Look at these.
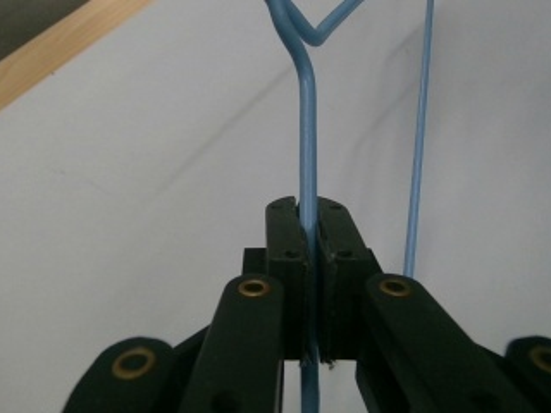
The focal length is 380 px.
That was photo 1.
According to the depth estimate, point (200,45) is 12.1 in from the camera.
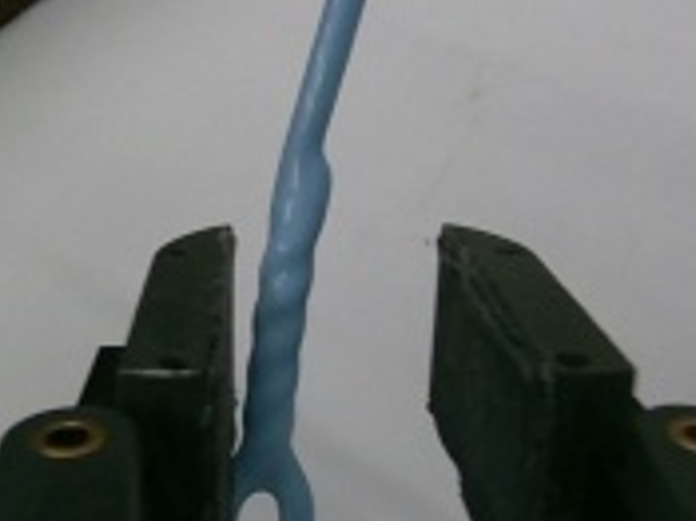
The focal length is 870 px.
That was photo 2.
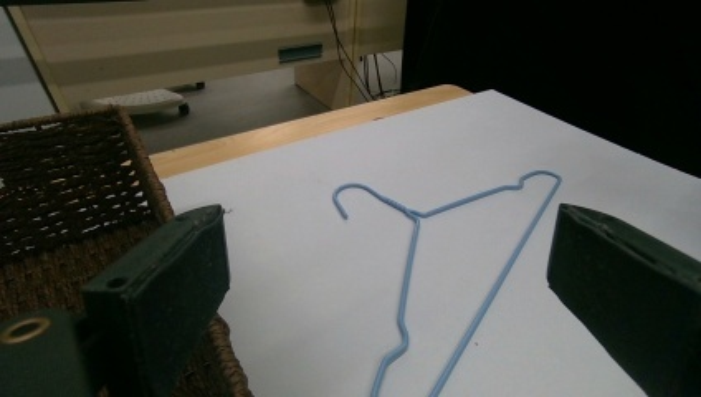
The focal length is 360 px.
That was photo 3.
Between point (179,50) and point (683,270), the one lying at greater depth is point (179,50).
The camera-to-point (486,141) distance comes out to 20.9 in.
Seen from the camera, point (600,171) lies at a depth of 19.0 in.
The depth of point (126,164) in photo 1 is 10.2 in.
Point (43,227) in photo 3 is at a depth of 12.1 in.
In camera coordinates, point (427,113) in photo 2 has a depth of 9.6 in.
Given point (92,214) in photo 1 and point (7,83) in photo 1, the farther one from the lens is point (7,83) in photo 1.
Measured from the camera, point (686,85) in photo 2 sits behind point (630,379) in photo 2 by 6.3 in.
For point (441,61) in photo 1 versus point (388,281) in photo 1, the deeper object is point (441,61) in photo 1.
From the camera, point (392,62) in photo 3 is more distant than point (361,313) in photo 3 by 66.4 in.
